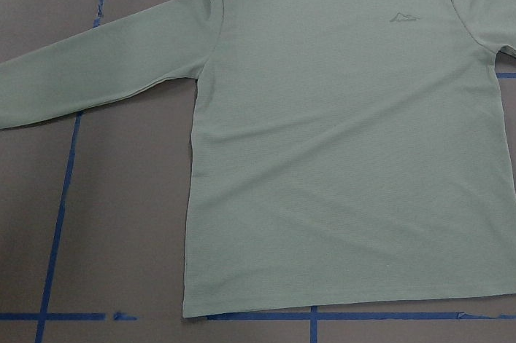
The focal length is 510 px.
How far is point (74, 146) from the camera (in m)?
0.85
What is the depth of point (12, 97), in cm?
87.4
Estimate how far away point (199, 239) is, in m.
0.79
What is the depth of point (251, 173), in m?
0.82
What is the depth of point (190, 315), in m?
0.75
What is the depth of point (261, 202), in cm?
81.4
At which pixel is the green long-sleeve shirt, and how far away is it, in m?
(349, 149), 0.852 m
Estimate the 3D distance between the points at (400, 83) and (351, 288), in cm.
35.7
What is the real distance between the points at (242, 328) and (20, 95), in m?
0.55
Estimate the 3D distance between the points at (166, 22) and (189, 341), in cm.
55.0
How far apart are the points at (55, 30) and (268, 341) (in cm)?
66.7
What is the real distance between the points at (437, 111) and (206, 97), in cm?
39.6
